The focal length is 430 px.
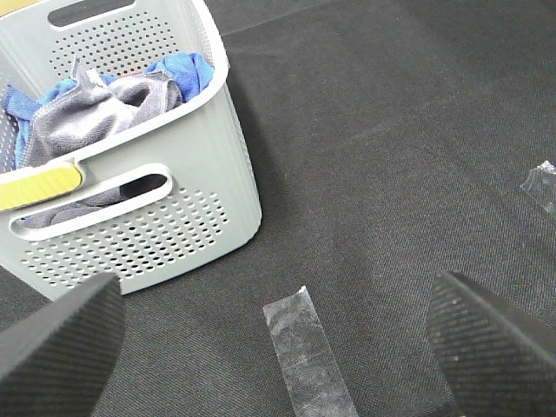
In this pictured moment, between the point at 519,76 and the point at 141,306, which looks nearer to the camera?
the point at 141,306

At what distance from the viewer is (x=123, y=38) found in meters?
0.60

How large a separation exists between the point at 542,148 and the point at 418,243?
17.8 centimetres

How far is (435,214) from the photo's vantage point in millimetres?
425

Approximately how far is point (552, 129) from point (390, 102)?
0.583 feet

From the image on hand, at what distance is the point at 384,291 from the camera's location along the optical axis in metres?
0.38

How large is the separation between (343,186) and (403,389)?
8.30 inches

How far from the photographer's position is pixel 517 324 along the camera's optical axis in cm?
8.9

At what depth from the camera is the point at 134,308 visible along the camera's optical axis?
41.9cm

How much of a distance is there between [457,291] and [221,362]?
305mm

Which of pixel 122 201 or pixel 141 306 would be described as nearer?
pixel 122 201

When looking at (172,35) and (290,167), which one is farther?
(172,35)

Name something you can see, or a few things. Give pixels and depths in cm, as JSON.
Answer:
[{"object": "bright blue cloth", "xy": [179, 70], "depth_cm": 51.4}, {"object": "grey perforated basket", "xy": [199, 200], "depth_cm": 35.8}, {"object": "towel", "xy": [95, 112], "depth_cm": 42.4}, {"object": "black mat", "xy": [391, 175], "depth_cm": 46.7}]

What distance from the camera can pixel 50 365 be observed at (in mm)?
84

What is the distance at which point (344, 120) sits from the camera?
0.54m

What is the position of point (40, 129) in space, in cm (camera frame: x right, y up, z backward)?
(-21.6, 5.6, -39.7)

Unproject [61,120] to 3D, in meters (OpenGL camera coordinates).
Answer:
(-0.203, 0.066, -0.409)

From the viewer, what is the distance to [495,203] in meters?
0.42
